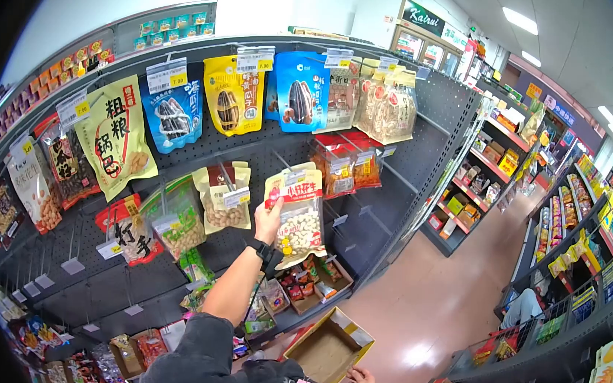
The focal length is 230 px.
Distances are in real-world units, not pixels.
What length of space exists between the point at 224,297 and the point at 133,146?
0.378 m

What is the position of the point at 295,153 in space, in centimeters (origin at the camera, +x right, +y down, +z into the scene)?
(-4.0, -13.6, 80.6)

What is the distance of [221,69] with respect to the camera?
0.427m

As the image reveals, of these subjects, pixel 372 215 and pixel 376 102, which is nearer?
pixel 376 102

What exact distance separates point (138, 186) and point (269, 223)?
0.377 m

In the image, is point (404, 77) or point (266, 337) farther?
point (266, 337)

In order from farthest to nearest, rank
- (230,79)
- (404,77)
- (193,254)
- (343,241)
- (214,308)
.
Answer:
1. (343,241)
2. (193,254)
3. (404,77)
4. (230,79)
5. (214,308)

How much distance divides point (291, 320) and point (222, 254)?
68.0cm

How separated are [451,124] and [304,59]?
1.856 ft

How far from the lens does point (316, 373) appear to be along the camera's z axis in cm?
82.6

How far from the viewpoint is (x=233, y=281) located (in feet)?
1.429

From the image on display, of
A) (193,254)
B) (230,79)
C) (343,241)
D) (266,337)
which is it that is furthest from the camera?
(343,241)

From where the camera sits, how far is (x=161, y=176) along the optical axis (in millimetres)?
518

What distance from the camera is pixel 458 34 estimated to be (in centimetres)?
216.5

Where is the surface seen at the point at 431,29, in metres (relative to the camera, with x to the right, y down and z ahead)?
(1.394, -1.930, 1.851)

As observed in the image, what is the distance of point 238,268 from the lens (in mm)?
457

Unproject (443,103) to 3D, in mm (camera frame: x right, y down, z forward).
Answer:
(497, -336, 685)

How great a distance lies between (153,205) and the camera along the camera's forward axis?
1.687ft

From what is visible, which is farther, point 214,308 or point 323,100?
point 323,100

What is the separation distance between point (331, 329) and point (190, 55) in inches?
47.75

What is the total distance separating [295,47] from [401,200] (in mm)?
787

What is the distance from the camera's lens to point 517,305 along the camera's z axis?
1143 millimetres

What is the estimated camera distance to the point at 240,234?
89.1 centimetres
